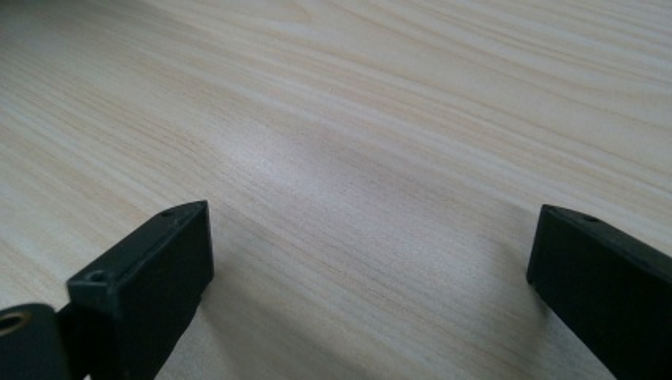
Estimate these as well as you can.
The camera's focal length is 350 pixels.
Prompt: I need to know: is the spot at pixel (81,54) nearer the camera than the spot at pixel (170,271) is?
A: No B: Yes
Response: A: No

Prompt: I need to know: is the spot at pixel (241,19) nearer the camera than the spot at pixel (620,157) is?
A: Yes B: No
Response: B: No

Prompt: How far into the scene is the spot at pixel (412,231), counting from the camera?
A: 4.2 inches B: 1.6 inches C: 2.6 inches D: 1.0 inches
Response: A: 4.2 inches

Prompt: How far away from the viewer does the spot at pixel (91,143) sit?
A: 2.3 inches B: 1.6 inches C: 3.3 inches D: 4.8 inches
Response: D: 4.8 inches

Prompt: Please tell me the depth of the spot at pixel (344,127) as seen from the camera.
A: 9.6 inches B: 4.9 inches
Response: B: 4.9 inches

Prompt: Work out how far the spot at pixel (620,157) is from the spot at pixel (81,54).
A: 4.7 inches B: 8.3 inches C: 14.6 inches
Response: B: 8.3 inches

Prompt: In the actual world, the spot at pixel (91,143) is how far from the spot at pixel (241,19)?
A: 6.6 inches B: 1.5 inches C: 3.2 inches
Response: C: 3.2 inches

